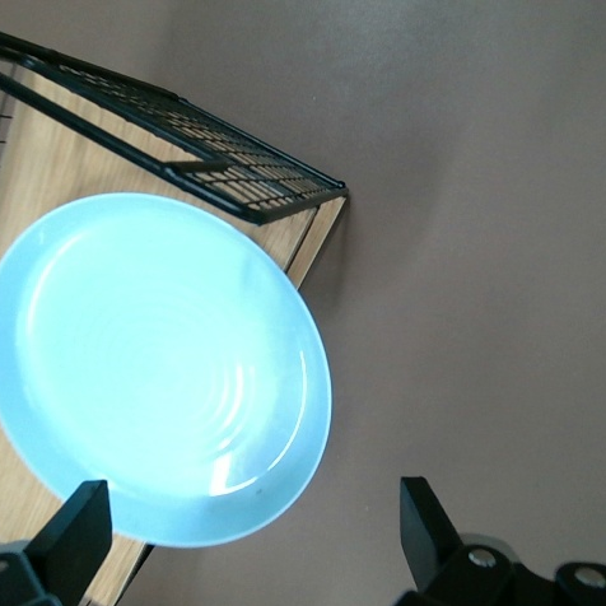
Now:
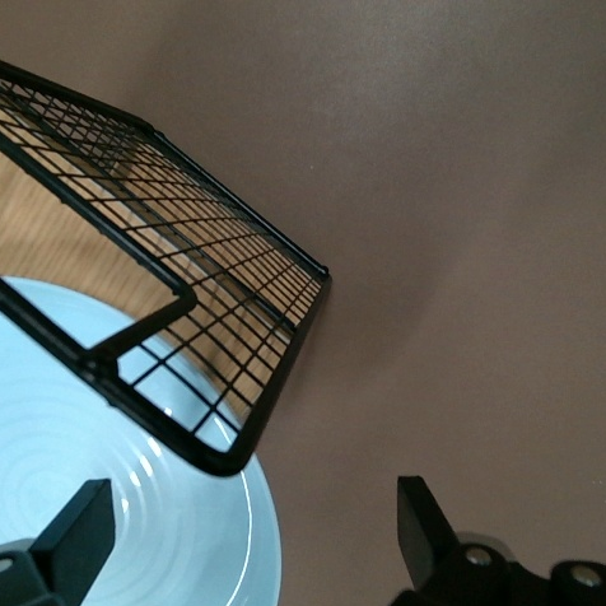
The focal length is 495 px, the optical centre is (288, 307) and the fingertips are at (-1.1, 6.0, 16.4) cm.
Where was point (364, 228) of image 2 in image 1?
[367, 141]
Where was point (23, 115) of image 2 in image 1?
[83, 84]
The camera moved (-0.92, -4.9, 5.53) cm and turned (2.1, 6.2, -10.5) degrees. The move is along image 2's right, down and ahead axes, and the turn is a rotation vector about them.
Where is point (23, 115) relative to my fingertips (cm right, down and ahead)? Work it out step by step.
In image 1: (83, 84)
Lens distortion: small
Without the rotation = (83, 84) rotated by (-2.1, -6.2, 10.5) degrees = (67, 56)
Shift in y = 56 - 115 = -59 px
Pixels from centre = 56 - 307 = -251 px
Depth = (focal length * move down - pixels from centre * move ahead) / shift = (495 * (-4.9) - (-251) * 5.53) / (-59) = (-2425.5 - (-1388.03)) / (-59) = -1037.47 / (-59) = 17.6 cm
Right of the camera = (x - centre x) * depth / focal length = (23 - 288) * 17.6 / 495 = -9.4 cm
Down from the camera = (y - centre y) * depth / focal length = (115 - 307) * 17.6 / 495 = -6.8 cm
From the fingertips = (right, down, depth) - fingertips = (-9.4, -6.8, 17.6) - (-1.1, 6.0, 16.4) = (-8.3, -12.8, 1.2) cm
Is that point where the fingertips would close? no
